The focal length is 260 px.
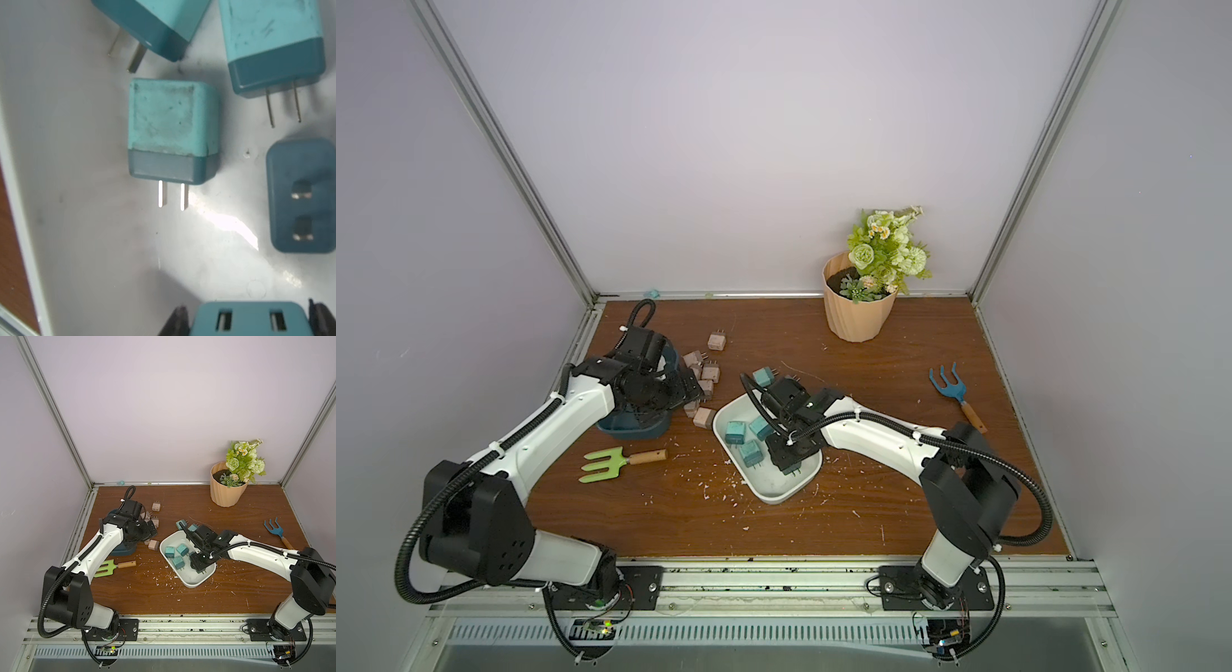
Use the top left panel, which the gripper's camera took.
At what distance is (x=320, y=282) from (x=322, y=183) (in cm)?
6.9

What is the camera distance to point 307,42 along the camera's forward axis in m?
0.090

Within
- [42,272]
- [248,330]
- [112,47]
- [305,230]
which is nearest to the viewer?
[248,330]

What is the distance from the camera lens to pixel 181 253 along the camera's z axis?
16.8cm

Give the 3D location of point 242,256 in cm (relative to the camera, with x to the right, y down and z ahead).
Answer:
(4.6, 5.0, 15.0)

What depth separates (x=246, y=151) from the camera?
138 mm

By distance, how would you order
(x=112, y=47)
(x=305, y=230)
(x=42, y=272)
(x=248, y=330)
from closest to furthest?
(x=248, y=330), (x=305, y=230), (x=42, y=272), (x=112, y=47)

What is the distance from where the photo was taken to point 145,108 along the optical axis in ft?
0.416

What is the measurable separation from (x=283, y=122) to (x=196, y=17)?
65 millimetres

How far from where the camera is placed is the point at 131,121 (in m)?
0.130

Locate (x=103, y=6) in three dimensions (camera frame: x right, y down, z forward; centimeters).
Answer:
(-2.6, -6.6, 12.8)

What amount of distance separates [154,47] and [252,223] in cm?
9.9

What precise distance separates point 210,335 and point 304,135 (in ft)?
0.322

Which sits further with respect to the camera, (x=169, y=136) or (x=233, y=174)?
(x=233, y=174)

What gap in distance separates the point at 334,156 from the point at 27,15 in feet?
0.439

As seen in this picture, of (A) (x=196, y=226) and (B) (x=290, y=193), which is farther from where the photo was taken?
(A) (x=196, y=226)

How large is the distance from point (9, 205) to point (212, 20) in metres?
0.192

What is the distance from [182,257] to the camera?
169 mm

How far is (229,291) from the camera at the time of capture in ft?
0.517

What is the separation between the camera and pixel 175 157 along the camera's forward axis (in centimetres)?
12.3

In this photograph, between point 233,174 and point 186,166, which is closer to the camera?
point 186,166

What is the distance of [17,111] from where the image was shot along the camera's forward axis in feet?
0.392

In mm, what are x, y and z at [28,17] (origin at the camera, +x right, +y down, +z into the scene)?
(-51, -55, 121)
